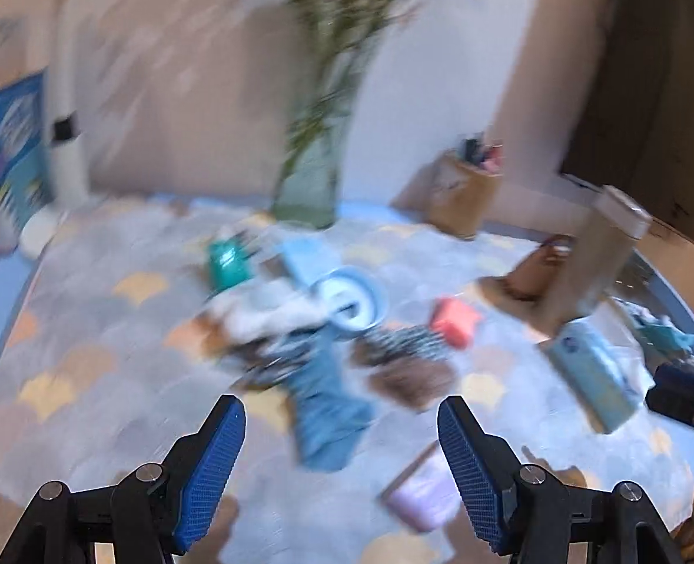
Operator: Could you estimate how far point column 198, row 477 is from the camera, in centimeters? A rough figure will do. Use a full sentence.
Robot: Measured from the camera, point column 198, row 477 is 7 centimeters away.
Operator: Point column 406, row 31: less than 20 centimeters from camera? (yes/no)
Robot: no
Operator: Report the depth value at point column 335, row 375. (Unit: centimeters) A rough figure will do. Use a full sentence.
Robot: Point column 335, row 375 sits 27 centimeters from the camera.
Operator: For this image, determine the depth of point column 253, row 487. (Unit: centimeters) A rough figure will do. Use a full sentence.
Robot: Looking through the camera, point column 253, row 487 is about 20 centimeters away.
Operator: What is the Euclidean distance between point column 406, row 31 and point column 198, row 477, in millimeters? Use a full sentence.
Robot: Between point column 406, row 31 and point column 198, row 477, the distance is 514 millimeters.
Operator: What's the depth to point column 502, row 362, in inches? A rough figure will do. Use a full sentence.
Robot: The range from the camera to point column 502, row 362 is 14 inches.
